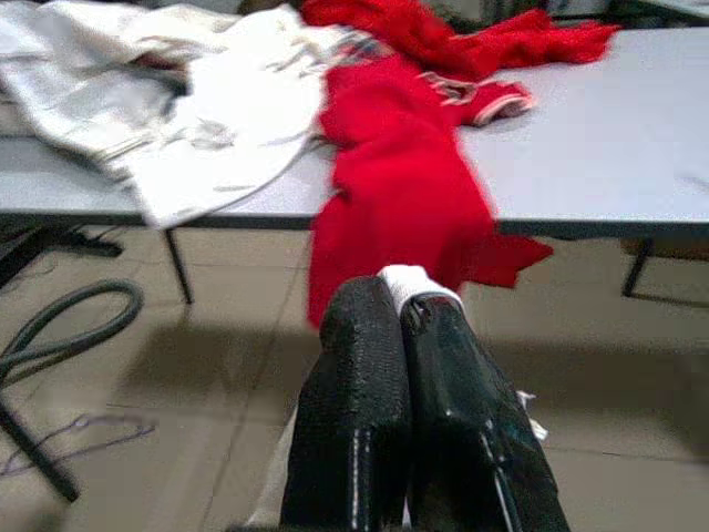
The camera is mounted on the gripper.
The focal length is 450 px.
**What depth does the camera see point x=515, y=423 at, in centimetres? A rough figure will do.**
Looks like 6 centimetres.

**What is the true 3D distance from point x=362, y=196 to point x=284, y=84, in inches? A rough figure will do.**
My estimate is 9 inches.

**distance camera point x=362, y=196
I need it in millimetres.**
About 322 millimetres from the camera.

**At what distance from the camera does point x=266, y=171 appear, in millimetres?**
That's 392 millimetres.

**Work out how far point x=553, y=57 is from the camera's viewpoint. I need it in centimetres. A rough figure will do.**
It's about 68 centimetres away.

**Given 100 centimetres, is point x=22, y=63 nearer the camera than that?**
Yep.

